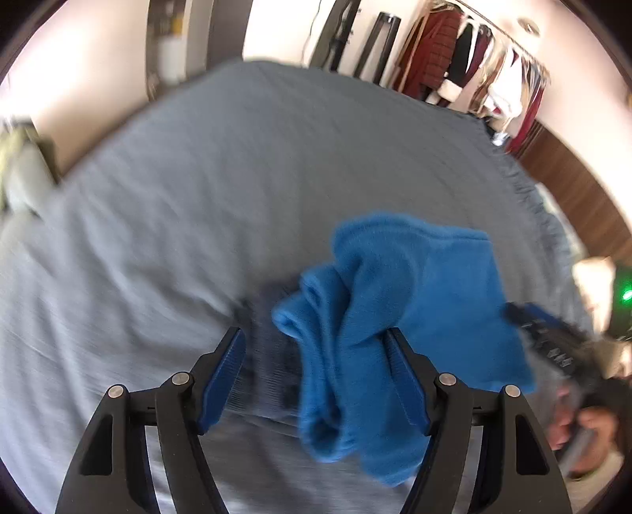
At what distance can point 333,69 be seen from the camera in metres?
1.249

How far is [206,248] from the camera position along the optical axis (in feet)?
0.868

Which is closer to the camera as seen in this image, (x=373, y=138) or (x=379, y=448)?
(x=379, y=448)

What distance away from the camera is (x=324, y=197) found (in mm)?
359

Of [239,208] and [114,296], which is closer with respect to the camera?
[114,296]

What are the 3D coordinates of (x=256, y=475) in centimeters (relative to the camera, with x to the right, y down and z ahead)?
(-4.9, 17.9, 15.1)

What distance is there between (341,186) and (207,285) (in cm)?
26.2

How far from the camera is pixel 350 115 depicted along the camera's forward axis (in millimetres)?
604

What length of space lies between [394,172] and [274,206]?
0.285 metres

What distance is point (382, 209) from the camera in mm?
377

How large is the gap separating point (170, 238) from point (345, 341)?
248mm

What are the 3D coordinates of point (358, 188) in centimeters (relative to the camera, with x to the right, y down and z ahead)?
(7.8, -13.9, 39.6)

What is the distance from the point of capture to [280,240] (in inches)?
11.62

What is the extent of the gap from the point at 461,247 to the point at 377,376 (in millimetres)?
129

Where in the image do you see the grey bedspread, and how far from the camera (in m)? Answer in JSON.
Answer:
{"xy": [197, 197], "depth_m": 0.303}

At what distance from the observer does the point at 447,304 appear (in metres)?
0.165

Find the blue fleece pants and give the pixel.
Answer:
(399,316)

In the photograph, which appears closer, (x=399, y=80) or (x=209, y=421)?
(x=209, y=421)

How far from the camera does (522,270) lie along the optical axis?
0.428 metres
